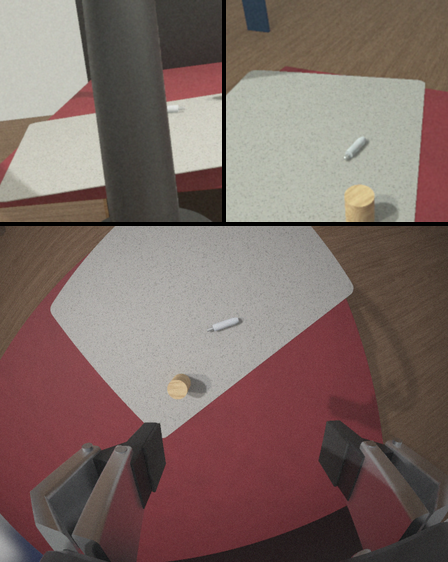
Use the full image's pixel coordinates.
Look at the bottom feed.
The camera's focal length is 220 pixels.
| tool tip to the cylinder along axis | 0.23 metres. |
| the plug along-axis offset from the jaw tips | 0.25 metres. |
| the cylinder side relative to gripper (left/right) | Left. |
| the plug alignment move from the tool axis | Left: 0.01 metres, up: 0.05 metres. |
